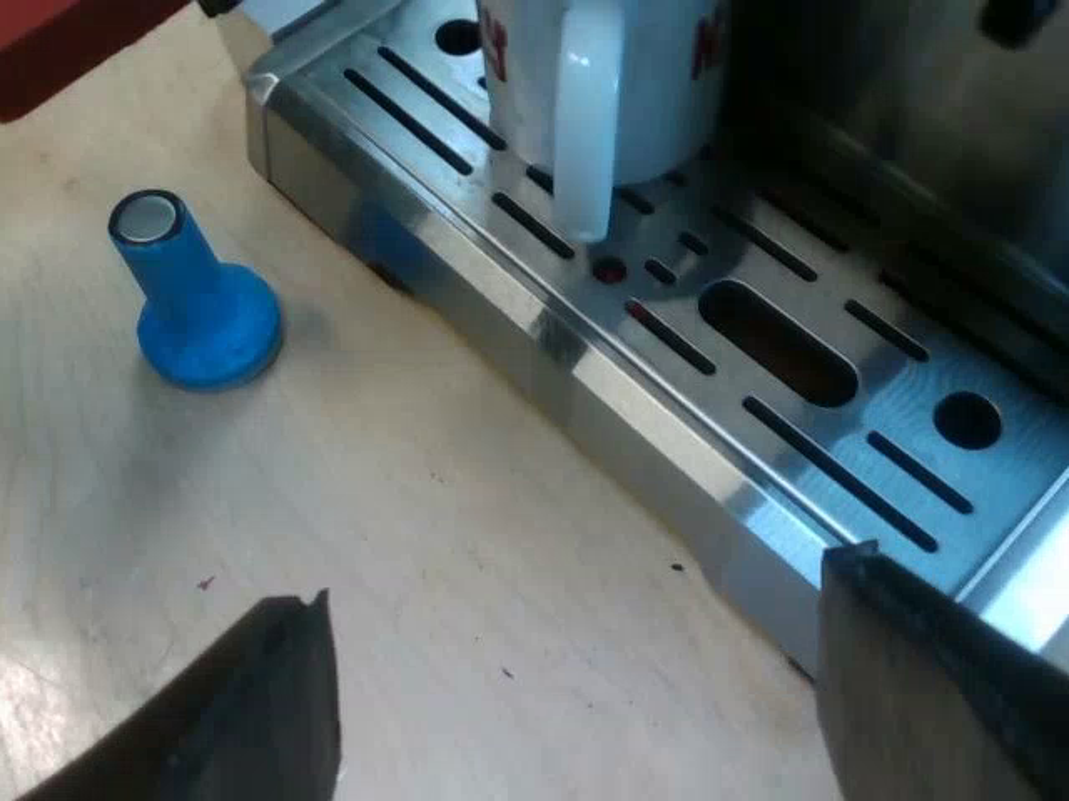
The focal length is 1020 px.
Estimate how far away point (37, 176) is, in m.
0.424
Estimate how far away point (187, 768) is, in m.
0.078
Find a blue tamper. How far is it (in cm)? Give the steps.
Position in the image: (194, 299)
Opposite edges: (108, 227), (259, 372)
Apparent span = sqrt((259 - 108)^2 + (372 - 227)^2) = 209 px
True span ≈ 7.2 cm
Distance = focal length * true span / apparent span = 1020 * 7.2 / 209 = 35.1 cm
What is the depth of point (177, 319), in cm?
35.2
